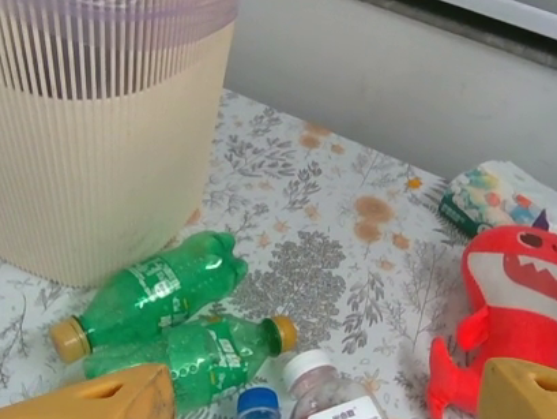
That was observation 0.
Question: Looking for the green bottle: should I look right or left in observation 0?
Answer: Left.

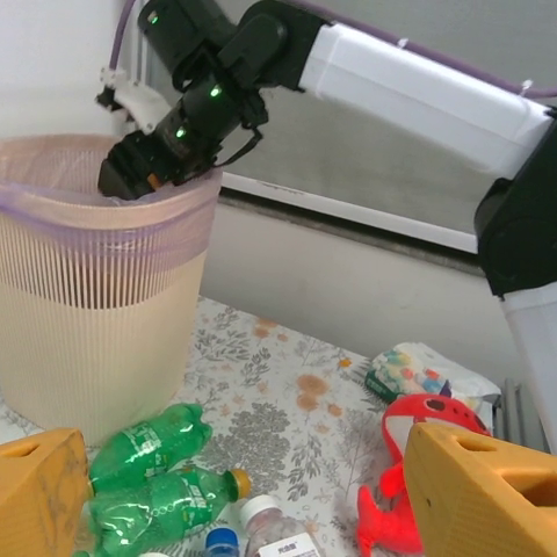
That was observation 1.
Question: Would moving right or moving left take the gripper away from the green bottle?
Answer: Right.

